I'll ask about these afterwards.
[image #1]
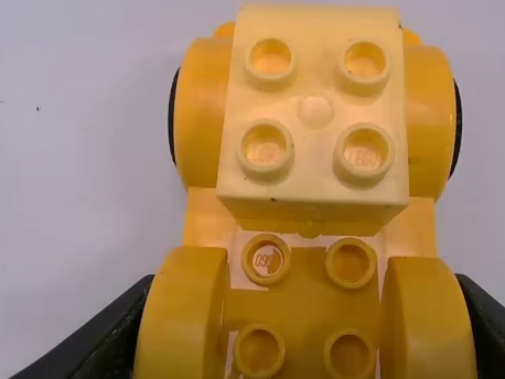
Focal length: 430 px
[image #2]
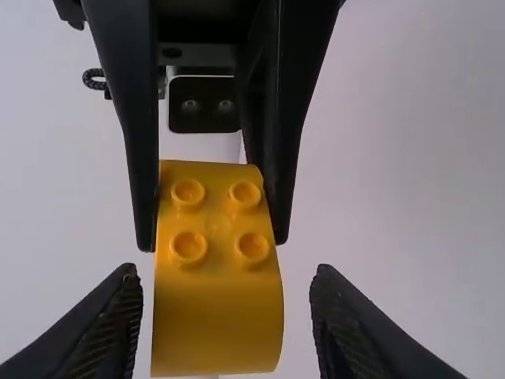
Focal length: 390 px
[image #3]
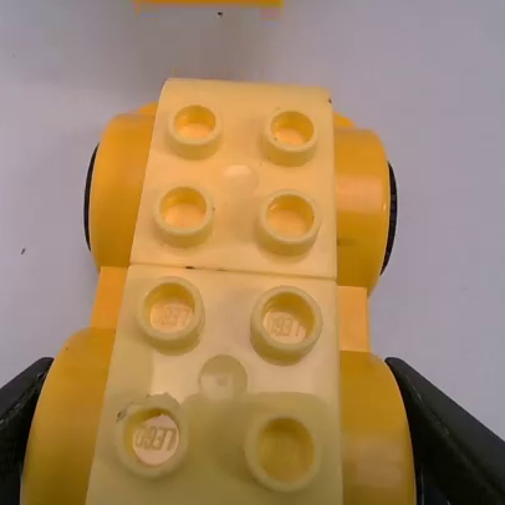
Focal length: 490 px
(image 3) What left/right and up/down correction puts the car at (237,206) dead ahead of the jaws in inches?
right: 0.2 and up: 1.5

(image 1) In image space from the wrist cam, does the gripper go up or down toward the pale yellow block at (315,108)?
up

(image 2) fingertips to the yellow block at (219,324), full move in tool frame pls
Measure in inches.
left: 0.0, down: 0.2 and back: 0.3

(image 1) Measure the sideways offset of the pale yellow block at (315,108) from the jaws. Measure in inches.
right: 0.1

